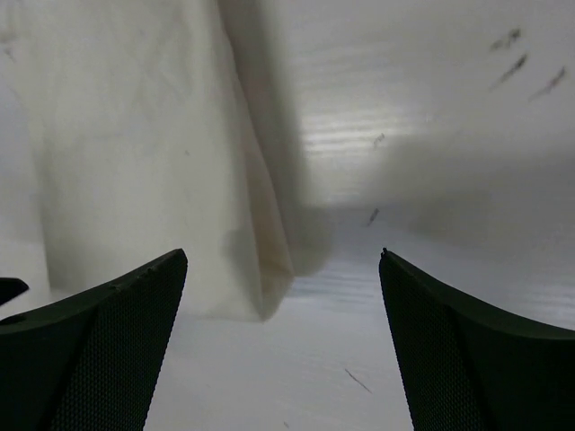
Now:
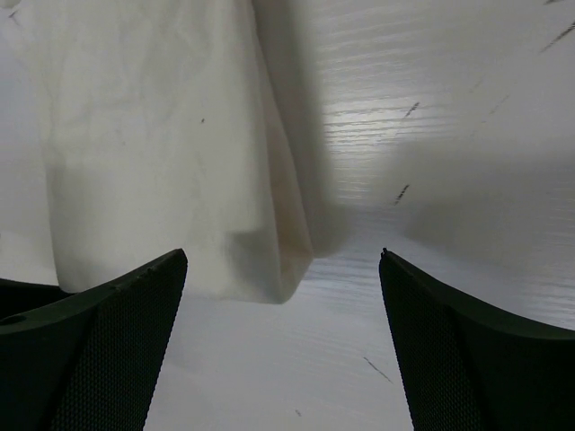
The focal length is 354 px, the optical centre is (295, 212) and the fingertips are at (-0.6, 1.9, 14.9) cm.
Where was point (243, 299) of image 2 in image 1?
[228, 318]
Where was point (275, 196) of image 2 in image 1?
[255, 221]
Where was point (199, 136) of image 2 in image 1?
[184, 165]
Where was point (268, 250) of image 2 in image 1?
[250, 270]
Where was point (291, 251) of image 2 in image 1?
[274, 271]
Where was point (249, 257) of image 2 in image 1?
[234, 278]
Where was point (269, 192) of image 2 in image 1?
[249, 217]
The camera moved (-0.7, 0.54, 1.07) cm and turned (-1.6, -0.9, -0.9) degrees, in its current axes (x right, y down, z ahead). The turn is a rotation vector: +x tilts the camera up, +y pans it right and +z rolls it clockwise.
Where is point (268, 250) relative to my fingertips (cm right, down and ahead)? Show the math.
In image 1: (250, 270)
Lens distortion: small
With the camera's turn undone = (250, 270) rotated by (1.6, 0.9, 0.9) degrees = (255, 259)
Disparity in x = 255 - 268 = -13 px
Pixels from centre = 255 - 295 = -40 px
Depth = (focal length * move right - pixels from centre * move ahead) / disparity = (354 * (-0.7) - (-40) * 1.07) / (-13) = (-247.8 - (-42.8)) / (-13) = -205 / (-13) = 15.8 cm
Right of the camera = (x - centre x) * depth / focal length = (268 - 295) * 15.8 / 354 = -1.2 cm
Down from the camera = (y - centre y) * depth / focal length = (250 - 212) * 15.8 / 354 = 1.7 cm
From the fingertips = (right, down, depth) - fingertips = (-1.2, 1.7, 15.8) - (-0.6, 1.9, 14.9) = (-0.6, -0.2, 0.9) cm
Would the fingertips close on that exact spot? maybe
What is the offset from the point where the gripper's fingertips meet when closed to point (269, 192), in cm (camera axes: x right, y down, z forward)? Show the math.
In image 1: (249, 217)
Lens distortion: small
With the camera's turn undone = (249, 217) rotated by (1.6, 0.9, 0.9) degrees = (255, 206)
Disparity in x = 255 - 269 = -14 px
Pixels from centre = 255 - 295 = -40 px
Depth = (focal length * move right - pixels from centre * move ahead) / disparity = (354 * (-0.7) - (-40) * 1.07) / (-14) = (-247.8 - (-42.8)) / (-14) = -205 / (-14) = 14.6 cm
Right of the camera = (x - centre x) * depth / focal length = (269 - 295) * 14.6 / 354 = -1.1 cm
Down from the camera = (y - centre y) * depth / focal length = (192 - 212) * 14.6 / 354 = -0.8 cm
From the fingertips = (right, down, depth) - fingertips = (-1.1, -0.8, 14.6) - (-0.6, 1.9, 14.9) = (-0.5, -2.7, -0.3) cm
Would the fingertips close on that exact spot? no
